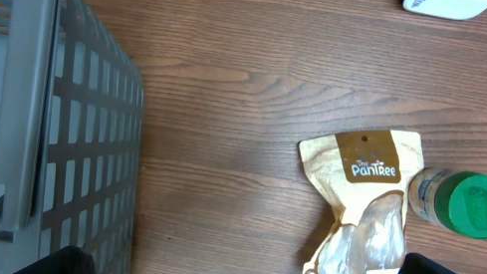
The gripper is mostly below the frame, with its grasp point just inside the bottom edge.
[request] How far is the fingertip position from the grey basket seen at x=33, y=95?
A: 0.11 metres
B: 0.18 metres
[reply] A: 0.11 metres
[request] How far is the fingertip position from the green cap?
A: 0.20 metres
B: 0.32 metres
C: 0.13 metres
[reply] B: 0.32 metres
